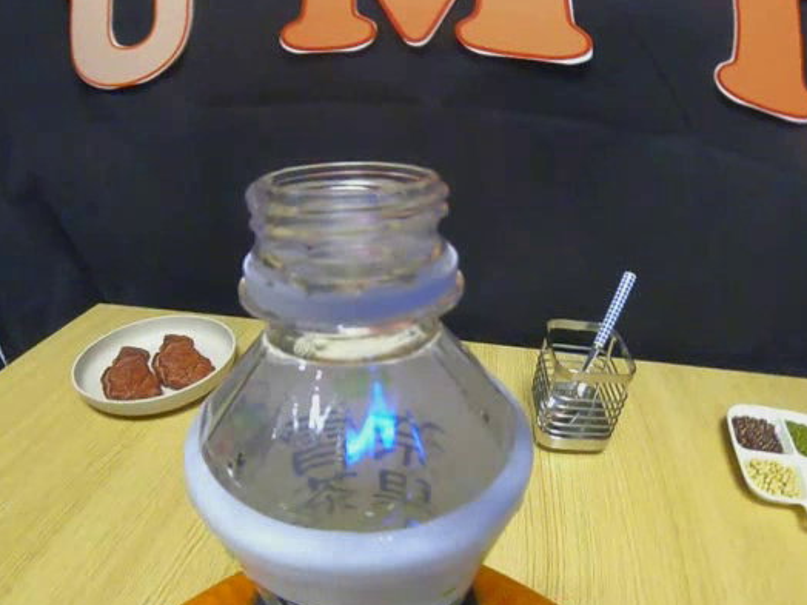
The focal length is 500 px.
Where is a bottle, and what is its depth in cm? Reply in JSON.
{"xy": [361, 447], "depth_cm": 7.5}
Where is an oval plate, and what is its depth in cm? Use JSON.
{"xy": [148, 331], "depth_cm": 58.6}
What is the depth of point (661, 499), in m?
0.35
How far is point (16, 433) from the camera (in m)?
0.41
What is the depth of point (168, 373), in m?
0.50
